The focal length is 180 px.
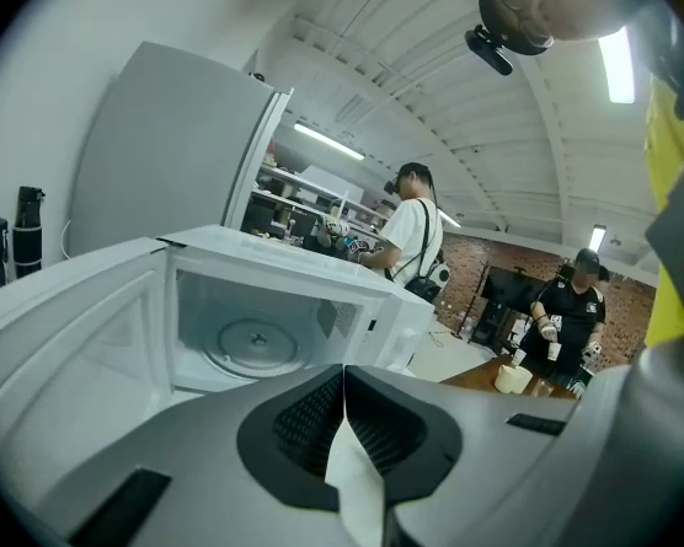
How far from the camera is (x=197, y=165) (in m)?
0.410

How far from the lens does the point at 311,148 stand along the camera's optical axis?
3.406 metres

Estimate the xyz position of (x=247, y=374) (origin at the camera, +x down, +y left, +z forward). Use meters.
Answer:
(0.180, 0.168, 0.290)

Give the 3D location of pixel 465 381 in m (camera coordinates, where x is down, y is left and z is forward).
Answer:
(0.458, -0.514, 0.628)

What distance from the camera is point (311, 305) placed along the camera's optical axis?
0.539 meters

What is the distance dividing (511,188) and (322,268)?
3883mm

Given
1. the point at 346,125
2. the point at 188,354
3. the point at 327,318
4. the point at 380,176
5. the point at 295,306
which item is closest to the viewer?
the point at 188,354

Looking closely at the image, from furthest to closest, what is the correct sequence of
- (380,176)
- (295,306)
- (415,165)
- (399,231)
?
(380,176), (415,165), (399,231), (295,306)

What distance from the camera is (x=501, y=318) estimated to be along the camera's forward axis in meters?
3.311

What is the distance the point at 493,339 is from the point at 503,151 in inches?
148.44

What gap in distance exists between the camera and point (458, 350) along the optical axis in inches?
117.14

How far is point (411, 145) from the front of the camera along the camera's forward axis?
2.614 meters

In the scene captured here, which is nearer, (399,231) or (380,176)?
(399,231)

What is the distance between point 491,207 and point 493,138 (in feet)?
7.000

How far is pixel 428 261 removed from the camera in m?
0.915

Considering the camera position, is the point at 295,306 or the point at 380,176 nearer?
the point at 295,306

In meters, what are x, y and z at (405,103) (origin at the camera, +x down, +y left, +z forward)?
(-2.125, -0.774, 1.757)

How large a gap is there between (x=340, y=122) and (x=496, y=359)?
368.8cm

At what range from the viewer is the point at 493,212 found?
10.824 ft

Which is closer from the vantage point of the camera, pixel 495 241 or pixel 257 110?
pixel 257 110

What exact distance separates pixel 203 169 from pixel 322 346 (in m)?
0.586

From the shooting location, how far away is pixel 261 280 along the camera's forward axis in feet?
0.762

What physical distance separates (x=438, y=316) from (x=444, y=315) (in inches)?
6.80
